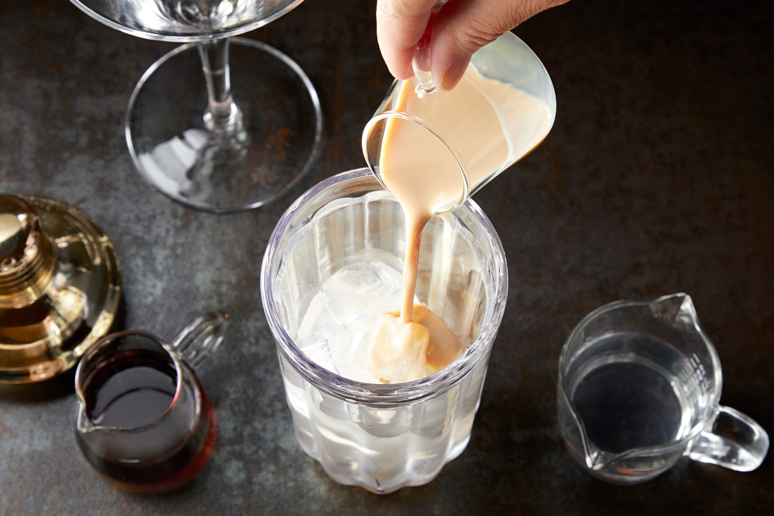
Input: Width of the rim of mixing glass @ (367, 388) please.
Output: That'd be about 8.2 cm.
Input: More than 2.7 cm wide: is that true of the glass measuring pitcher with dark liqueur @ (147, 408)? Answer yes or no.
Output: Yes
Input: Looking at the ribbed glass tumbler @ (444, 282), how wide is it?
Output: 8.5 cm or so.
Input: Find the true width of the small glass pitcher @ (649, 394).
Output: Around 7.7 cm across.
